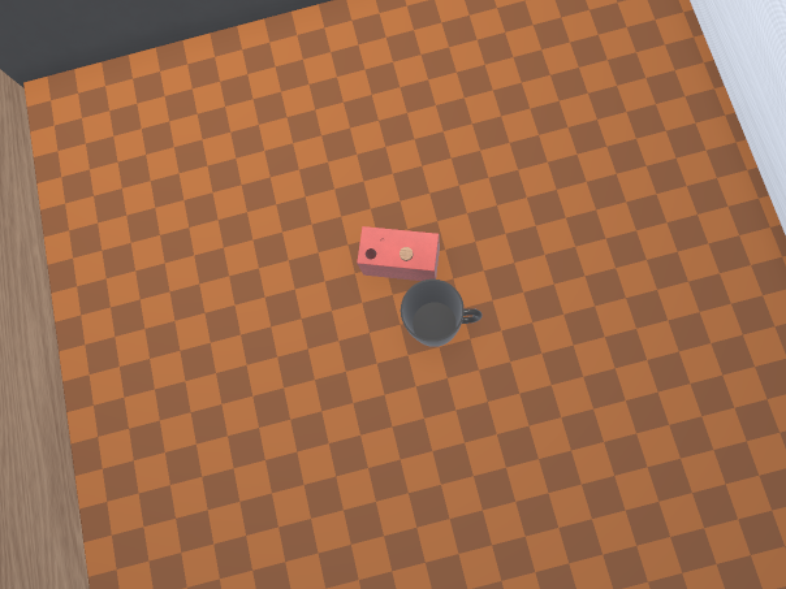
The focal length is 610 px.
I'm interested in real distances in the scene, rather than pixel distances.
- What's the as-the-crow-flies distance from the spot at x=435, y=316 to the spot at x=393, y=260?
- 11.8 cm
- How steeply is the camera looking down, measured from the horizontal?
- 76 degrees
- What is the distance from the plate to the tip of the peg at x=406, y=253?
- 0.7 cm
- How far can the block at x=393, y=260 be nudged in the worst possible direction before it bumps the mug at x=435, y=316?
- 2.4 cm
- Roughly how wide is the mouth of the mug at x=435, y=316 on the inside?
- 8.5 cm
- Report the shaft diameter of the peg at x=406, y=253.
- 2.0 cm
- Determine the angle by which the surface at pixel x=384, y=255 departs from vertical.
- 90 degrees
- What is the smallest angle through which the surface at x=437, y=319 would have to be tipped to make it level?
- 0 degrees
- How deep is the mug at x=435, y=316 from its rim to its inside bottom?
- 10.9 cm
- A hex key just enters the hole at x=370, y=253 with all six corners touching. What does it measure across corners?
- 1.7 cm
